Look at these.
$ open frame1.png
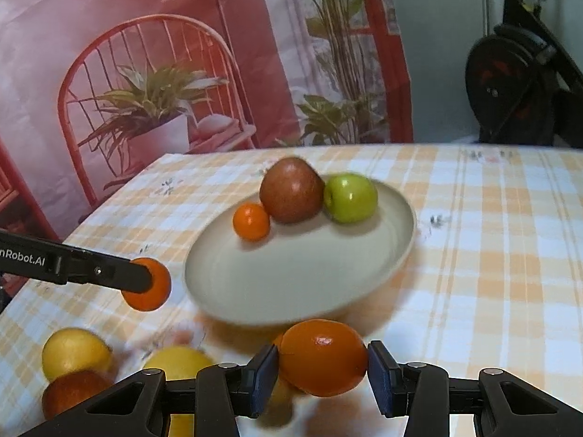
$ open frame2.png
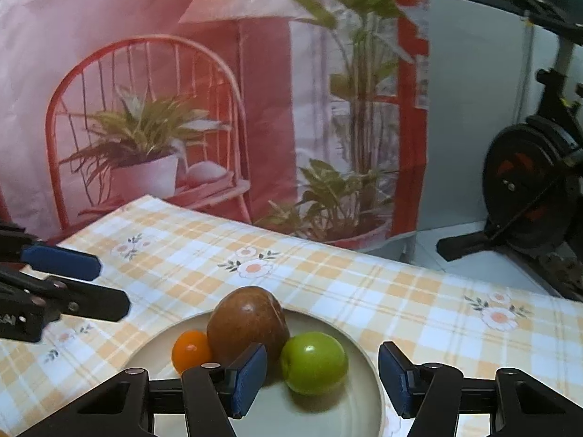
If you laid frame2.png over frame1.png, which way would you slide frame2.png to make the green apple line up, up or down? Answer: up
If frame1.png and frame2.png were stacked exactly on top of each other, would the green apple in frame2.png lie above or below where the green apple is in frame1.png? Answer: below
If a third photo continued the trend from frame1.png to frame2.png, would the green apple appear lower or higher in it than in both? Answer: lower
